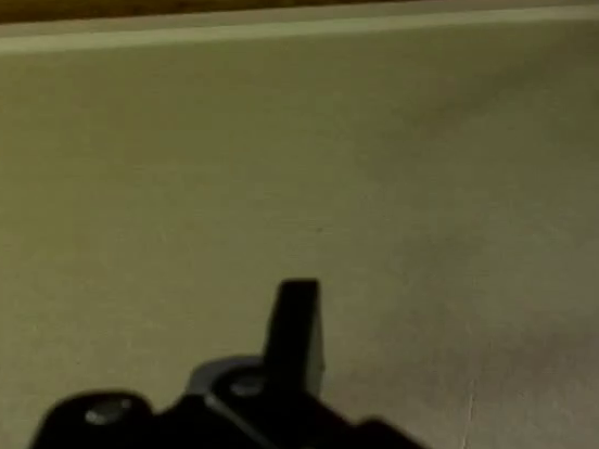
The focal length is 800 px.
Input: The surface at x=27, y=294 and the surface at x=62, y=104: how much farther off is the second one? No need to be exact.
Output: Approx. 390 mm.
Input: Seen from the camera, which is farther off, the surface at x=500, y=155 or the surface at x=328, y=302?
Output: The surface at x=500, y=155.
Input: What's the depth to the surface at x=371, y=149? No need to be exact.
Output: Approx. 839 mm.
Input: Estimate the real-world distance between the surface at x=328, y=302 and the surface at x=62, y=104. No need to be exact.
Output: Approx. 593 mm.
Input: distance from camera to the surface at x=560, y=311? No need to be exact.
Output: Approx. 566 mm.
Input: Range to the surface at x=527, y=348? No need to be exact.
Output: Approx. 536 mm.
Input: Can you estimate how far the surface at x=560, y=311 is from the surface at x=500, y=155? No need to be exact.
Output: Approx. 268 mm.
